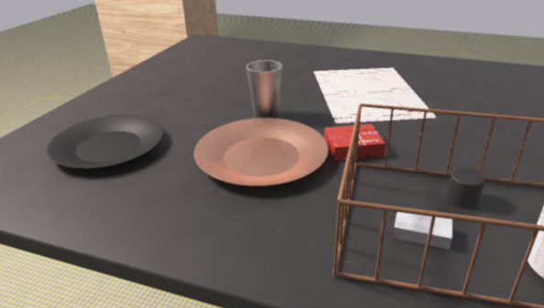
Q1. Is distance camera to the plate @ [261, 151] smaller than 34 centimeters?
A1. No

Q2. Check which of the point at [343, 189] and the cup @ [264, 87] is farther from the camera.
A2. The cup @ [264, 87]

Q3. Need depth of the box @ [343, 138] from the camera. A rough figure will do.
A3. 77 centimeters

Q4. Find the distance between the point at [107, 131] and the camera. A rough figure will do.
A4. 86 centimeters

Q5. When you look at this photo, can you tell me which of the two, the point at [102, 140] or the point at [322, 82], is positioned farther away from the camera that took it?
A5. The point at [322, 82]

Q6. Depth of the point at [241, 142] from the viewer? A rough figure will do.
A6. 81 centimeters

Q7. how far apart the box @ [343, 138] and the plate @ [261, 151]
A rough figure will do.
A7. 15 centimeters

